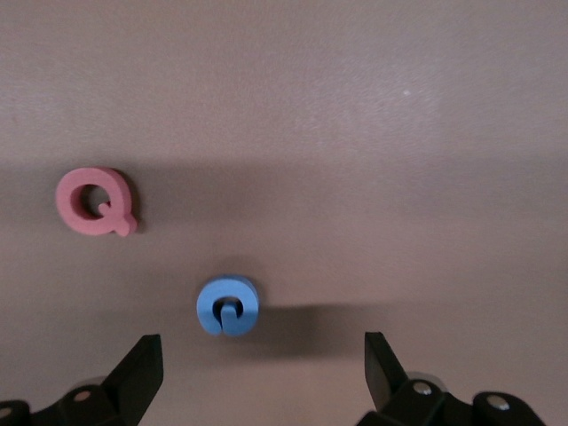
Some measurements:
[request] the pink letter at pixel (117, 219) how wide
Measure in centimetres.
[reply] 3.4 cm
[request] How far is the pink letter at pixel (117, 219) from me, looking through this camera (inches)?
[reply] 6.3 in
